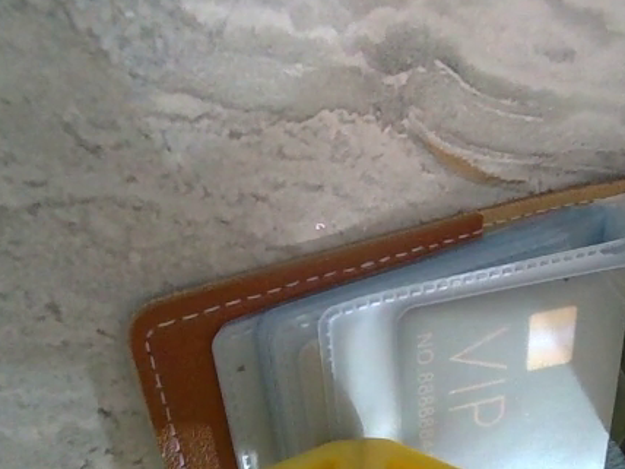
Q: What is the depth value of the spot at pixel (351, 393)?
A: 3 inches
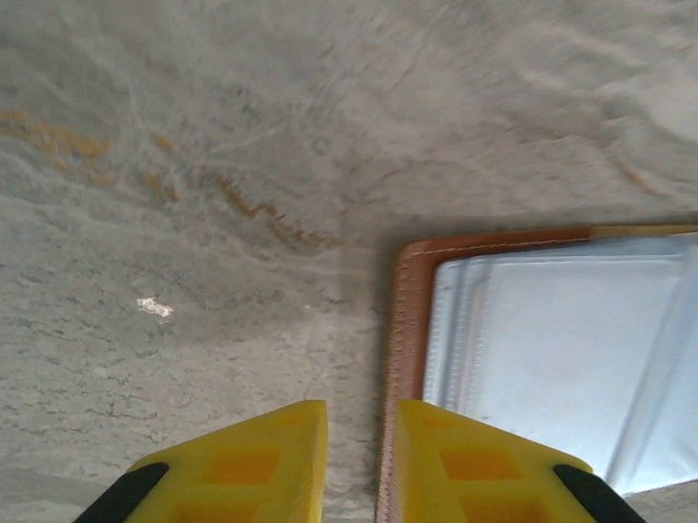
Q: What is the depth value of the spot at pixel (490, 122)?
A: 4 inches
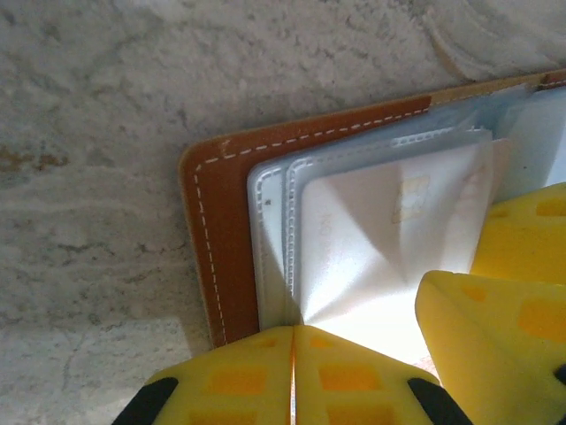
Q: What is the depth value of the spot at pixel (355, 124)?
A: 3 inches
